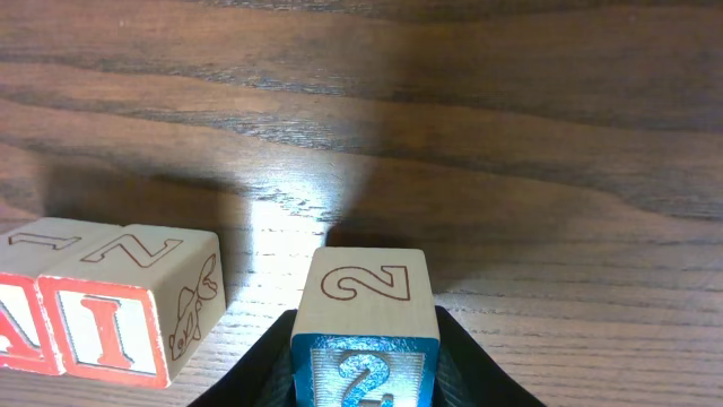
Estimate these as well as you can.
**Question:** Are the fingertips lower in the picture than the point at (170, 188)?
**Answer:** Yes.

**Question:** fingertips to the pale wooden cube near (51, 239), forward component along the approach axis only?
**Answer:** Close to 1.6 cm.

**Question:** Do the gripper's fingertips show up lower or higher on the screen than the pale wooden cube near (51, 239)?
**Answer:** The gripper's fingertips are lower in the picture.

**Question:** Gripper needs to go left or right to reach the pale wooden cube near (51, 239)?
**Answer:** I'd say left.

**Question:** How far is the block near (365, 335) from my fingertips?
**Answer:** My estimate: 2.4 cm.

